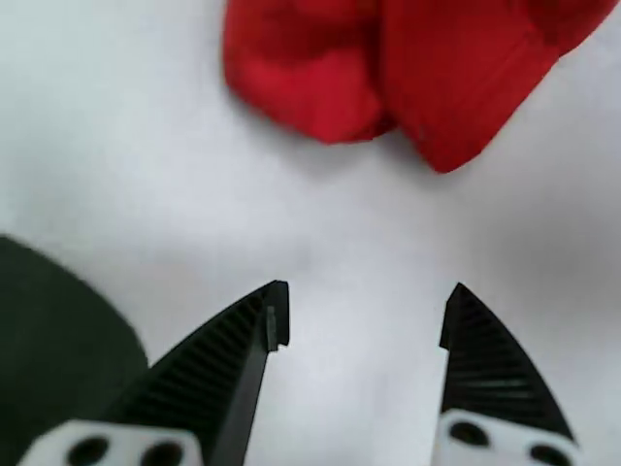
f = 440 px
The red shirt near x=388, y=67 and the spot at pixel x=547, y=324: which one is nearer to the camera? the red shirt near x=388, y=67
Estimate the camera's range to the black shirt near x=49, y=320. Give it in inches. 6.8 in
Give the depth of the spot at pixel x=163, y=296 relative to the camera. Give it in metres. 0.189 m
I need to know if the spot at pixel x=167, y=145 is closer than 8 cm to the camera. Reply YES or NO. NO
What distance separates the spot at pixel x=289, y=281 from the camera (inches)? 7.1 in
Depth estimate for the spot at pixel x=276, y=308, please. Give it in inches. 4.9 in
